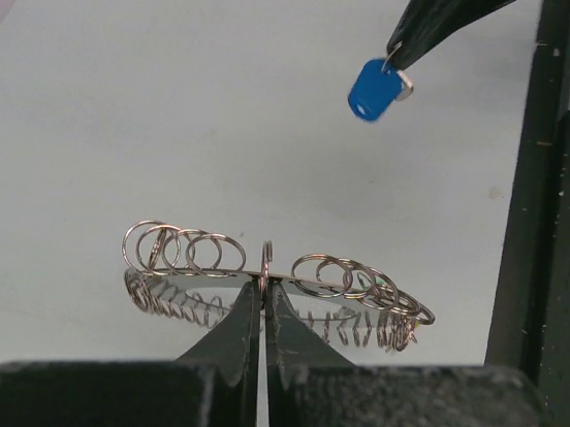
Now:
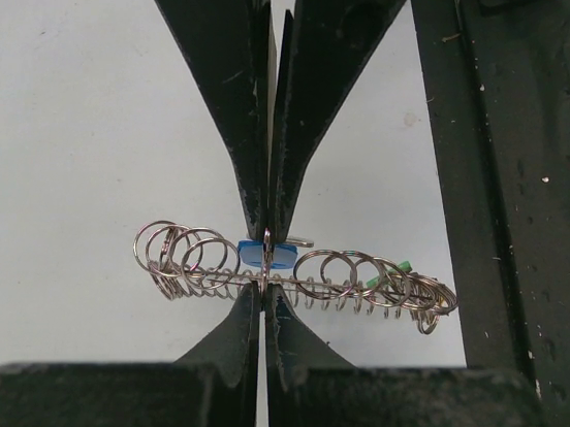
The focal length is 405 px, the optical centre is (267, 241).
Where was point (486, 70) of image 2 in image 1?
[568, 181]
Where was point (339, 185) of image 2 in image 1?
[416, 220]
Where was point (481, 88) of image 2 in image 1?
[560, 193]
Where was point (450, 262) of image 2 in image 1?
[490, 319]
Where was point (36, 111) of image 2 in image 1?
[149, 36]
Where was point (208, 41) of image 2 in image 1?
moved
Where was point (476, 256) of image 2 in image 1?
[511, 323]
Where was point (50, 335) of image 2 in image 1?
[84, 242]
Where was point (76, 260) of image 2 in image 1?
[140, 184]
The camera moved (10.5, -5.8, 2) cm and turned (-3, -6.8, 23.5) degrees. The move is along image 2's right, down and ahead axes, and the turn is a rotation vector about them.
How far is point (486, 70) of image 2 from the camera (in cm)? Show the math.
In image 1: (568, 181)
Lens distortion: small
Without the rotation = (568, 181) rotated by (3, 6.8, -23.5) degrees = (594, 13)
Shift in x = 594 - 486 = 108 px
Pixels from centre = 594 - 267 = 327 px
Depth = (focal length * move right - pixels from centre * move ahead) / shift = (405 * 10.5 - 327 * 2) / 108 = (4252.5 - 654) / 108 = 3598.5 / 108 = 33.3 cm
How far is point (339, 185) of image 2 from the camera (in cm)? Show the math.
In image 1: (416, 220)
Lens distortion: small
Without the rotation = (416, 220) rotated by (3, 6.8, -23.5) degrees = (447, 126)
Shift in x = 447 - 339 = 108 px
Pixels from centre = 447 - 267 = 180 px
Depth = (focal length * move right - pixels from centre * move ahead) / shift = (405 * 10.5 - 180 * 2) / 108 = (4252.5 - 360) / 108 = 3892.5 / 108 = 36.0 cm
